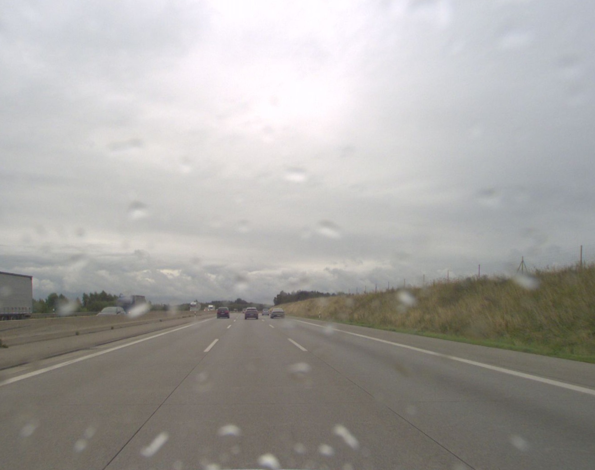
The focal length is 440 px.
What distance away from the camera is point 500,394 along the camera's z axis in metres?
7.48

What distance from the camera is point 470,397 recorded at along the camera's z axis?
7242mm

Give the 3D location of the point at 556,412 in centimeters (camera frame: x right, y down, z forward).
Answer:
(357, 247, 627)

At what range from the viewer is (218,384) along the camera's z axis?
807 cm

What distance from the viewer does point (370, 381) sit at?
28.8ft

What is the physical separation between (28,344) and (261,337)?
10495 mm

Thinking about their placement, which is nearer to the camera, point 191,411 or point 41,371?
point 191,411

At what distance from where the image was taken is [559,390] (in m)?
7.99

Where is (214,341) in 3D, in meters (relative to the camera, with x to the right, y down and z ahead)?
(-3.83, 4.72, 18.99)

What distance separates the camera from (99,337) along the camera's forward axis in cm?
2011

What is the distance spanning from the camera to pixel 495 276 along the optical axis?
103 ft

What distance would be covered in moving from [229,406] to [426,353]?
9.26m

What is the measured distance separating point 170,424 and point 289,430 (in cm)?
157

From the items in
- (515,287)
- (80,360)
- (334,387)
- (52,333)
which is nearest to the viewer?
(334,387)

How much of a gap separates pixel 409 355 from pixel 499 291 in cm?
1676

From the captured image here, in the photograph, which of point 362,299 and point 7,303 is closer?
point 7,303

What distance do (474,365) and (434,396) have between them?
469 centimetres

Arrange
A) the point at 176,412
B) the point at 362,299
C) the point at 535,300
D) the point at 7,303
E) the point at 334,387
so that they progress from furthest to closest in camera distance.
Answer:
1. the point at 362,299
2. the point at 7,303
3. the point at 535,300
4. the point at 334,387
5. the point at 176,412

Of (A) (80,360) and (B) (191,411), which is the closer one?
(B) (191,411)

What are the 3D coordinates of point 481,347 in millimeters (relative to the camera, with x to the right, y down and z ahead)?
(6450, 4019, 16055)

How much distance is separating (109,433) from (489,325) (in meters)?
22.5

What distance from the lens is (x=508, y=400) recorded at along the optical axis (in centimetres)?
700

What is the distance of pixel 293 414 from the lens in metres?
5.79
